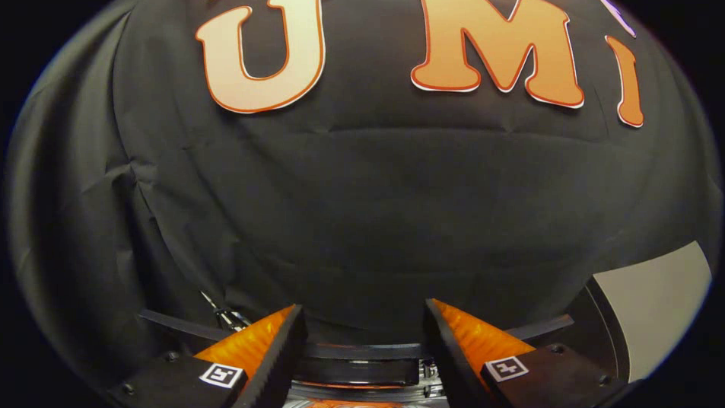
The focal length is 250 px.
How far away does the black cloth wall at pixel (356, 197) sit from the point where this was shot? A rough figure will do. Write numbers in words. Answer 'missing' if you can't see it.
Answer:
Twenty inches.
